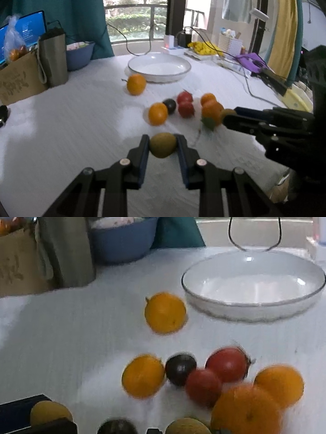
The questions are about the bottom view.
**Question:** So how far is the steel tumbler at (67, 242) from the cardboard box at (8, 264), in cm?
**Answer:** approx 16 centimetres

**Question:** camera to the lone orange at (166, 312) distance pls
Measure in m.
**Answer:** Depth: 0.27 metres.

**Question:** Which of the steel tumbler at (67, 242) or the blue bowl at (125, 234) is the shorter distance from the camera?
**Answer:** The steel tumbler is in front.

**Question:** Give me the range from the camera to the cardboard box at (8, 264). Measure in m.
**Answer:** Somewhere near 0.43 metres.

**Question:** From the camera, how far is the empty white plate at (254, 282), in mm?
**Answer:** The empty white plate at (254, 282) sits about 352 millimetres away.

